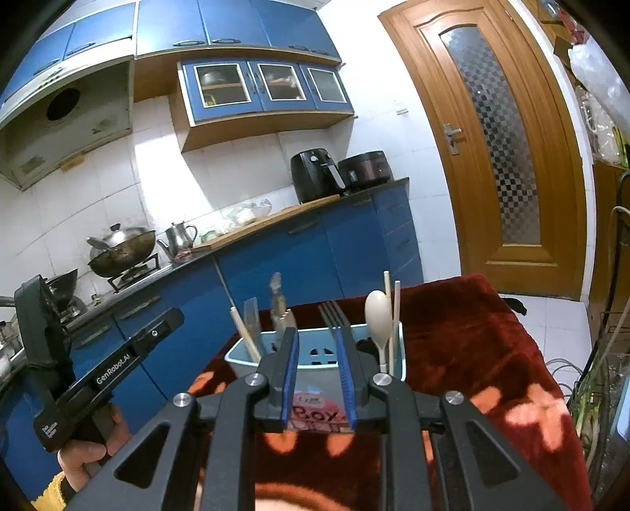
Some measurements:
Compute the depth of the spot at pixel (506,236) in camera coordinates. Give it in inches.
41.2 inches

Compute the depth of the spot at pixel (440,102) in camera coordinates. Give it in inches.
37.5 inches

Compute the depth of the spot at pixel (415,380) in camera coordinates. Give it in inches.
10.7 inches

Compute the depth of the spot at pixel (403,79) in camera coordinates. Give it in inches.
40.3 inches

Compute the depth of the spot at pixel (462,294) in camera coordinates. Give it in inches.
15.2 inches

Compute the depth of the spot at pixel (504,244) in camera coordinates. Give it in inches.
42.0 inches

